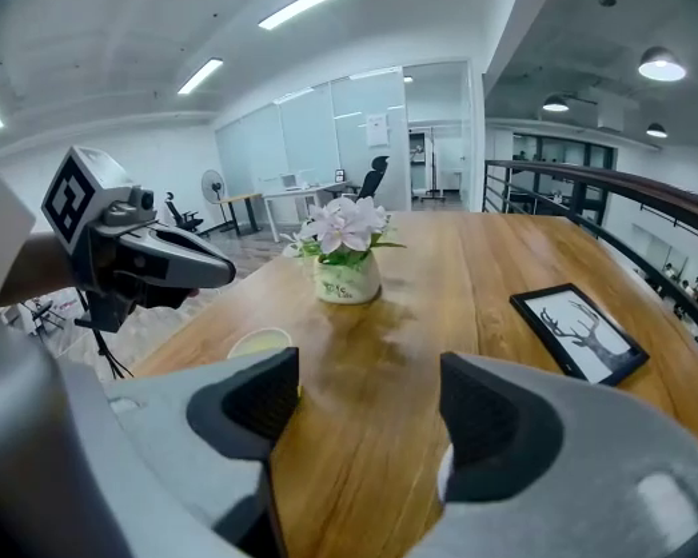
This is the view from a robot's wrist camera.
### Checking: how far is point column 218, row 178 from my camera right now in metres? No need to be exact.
4.1

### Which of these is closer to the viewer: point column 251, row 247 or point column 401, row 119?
point column 401, row 119

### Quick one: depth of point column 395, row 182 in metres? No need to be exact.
2.8

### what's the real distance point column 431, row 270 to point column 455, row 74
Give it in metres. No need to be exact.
4.1

